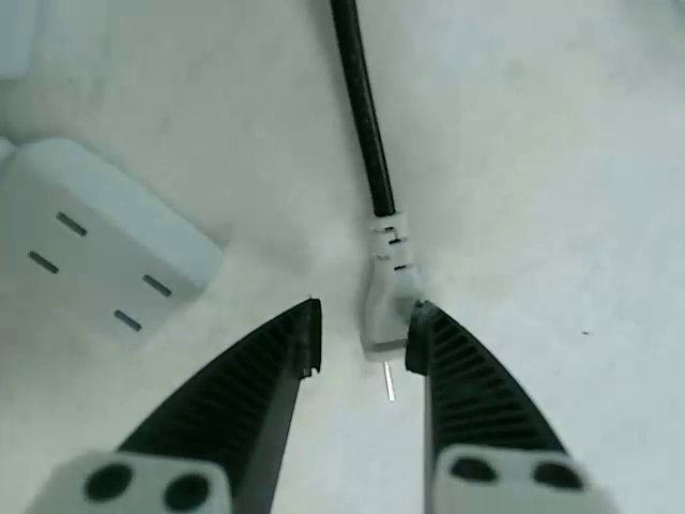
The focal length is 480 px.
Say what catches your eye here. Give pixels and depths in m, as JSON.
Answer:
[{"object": "white plug", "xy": [391, 285], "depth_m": 0.128}, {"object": "white outlet block", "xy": [101, 251], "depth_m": 0.109}]

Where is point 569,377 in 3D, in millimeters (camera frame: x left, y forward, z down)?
(-66, 147, 36)

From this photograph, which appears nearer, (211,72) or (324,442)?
(211,72)

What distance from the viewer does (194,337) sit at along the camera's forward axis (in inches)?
5.47

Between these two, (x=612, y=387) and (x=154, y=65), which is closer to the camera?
(x=154, y=65)

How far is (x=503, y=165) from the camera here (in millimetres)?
122

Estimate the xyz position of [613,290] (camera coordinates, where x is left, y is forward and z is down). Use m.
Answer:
(-0.073, 0.136, 0.009)

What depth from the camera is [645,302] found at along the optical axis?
0.138 m

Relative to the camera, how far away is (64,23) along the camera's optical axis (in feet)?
0.352

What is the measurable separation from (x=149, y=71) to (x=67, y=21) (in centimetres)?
2.0

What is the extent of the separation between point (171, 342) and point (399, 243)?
7.1 cm

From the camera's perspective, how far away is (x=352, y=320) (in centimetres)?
13.8

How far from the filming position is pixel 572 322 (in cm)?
14.0

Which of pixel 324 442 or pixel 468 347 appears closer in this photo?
pixel 468 347

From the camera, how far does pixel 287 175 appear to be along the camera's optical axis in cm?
12.2

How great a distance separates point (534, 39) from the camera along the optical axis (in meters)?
0.111

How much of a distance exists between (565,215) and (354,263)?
5.7 centimetres

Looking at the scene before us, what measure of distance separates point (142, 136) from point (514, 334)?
11.3 cm
